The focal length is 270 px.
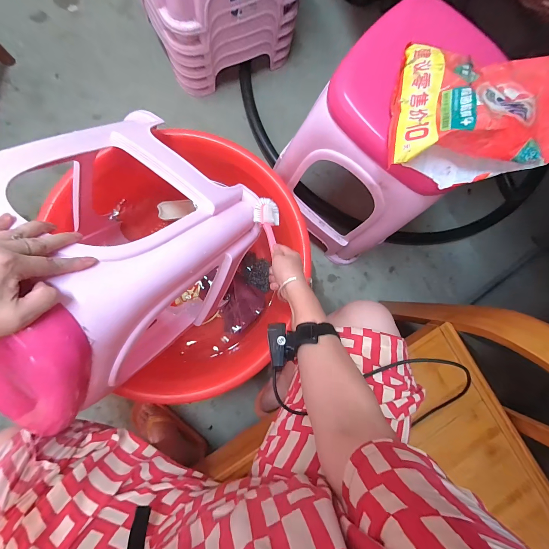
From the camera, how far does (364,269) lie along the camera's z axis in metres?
0.895

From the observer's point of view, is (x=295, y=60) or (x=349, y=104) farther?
(x=295, y=60)

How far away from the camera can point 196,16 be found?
2.087ft

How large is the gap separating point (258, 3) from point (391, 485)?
984 millimetres

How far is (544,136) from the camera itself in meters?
0.400

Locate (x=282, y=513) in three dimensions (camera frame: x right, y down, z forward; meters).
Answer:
(0.007, 0.221, 0.255)

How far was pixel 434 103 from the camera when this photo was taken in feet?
1.303

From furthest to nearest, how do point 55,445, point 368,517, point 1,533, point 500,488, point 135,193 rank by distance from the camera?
point 135,193
point 500,488
point 55,445
point 1,533
point 368,517

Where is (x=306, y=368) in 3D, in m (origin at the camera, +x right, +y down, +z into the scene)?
(0.044, 0.131, 0.382)

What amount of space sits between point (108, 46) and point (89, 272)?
100.1cm

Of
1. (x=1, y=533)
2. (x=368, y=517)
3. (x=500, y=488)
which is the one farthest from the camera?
(x=500, y=488)

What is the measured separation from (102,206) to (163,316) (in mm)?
331

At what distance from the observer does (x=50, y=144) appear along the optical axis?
0.411m

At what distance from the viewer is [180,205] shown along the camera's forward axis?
0.772 meters

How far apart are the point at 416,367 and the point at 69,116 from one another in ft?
3.867

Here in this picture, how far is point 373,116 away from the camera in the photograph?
43.7 cm

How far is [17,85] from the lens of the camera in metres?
0.815

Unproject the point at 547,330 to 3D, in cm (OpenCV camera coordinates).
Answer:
(42.4, 8.7, 43.4)

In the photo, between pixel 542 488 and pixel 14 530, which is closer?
pixel 14 530

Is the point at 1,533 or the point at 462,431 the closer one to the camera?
the point at 1,533

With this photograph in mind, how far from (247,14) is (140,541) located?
107.5 cm

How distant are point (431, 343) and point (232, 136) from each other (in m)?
0.822

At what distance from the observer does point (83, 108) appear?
0.828m
